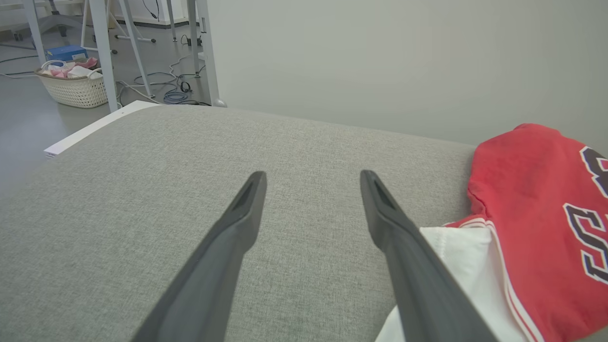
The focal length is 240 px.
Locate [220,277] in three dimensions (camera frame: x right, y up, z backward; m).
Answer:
(-0.023, -0.029, -0.065)

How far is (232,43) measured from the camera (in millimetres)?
573

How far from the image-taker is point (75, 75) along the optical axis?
96.8 centimetres

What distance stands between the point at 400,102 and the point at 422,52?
117 millimetres

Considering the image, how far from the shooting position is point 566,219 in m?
0.195

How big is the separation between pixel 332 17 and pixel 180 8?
8.237 feet

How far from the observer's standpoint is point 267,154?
0.293 meters

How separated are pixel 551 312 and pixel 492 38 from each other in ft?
1.651

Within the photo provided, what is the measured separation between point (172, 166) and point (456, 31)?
55.6 cm

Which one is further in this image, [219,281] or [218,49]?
[218,49]

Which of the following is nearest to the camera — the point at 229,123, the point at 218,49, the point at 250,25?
the point at 229,123

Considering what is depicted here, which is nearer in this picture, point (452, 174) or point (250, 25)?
point (452, 174)

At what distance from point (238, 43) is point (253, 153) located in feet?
1.356

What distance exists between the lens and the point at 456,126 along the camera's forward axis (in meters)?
0.565

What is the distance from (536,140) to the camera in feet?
0.841

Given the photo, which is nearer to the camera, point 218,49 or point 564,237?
point 564,237

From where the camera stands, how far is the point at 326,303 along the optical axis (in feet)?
0.554

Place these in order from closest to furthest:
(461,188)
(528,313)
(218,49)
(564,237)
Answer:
(528,313) < (564,237) < (461,188) < (218,49)

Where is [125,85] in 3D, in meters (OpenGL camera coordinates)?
(-0.991, 0.476, -1.272)

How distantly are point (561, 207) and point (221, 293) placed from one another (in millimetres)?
288

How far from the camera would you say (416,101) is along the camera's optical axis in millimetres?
552

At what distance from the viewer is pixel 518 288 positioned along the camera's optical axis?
157mm

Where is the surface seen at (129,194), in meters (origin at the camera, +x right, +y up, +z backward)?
(-0.174, -0.023, -0.233)
